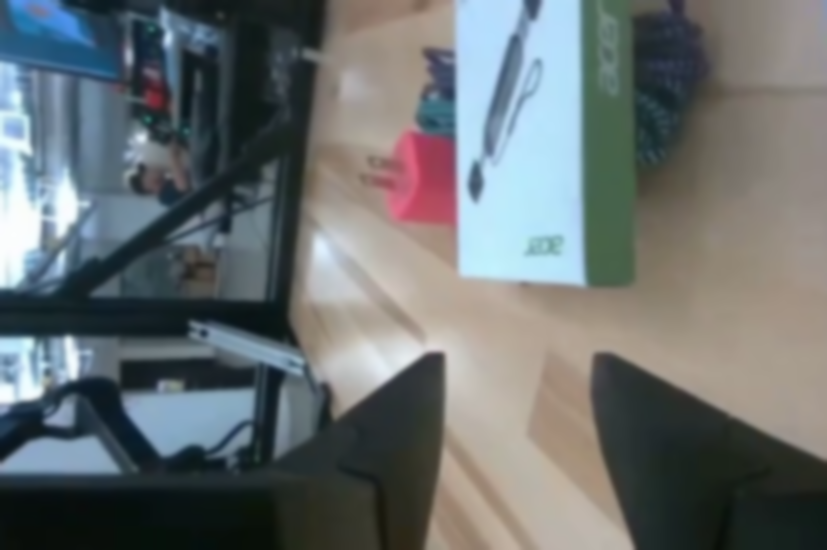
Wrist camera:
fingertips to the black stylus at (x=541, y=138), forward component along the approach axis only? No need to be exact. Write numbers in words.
Forty-seven millimetres
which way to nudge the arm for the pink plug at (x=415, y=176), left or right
Left
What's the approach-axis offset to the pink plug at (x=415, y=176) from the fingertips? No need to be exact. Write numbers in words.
One hundred twenty-three millimetres
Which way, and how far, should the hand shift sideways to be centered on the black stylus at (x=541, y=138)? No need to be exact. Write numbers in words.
Eight millimetres right
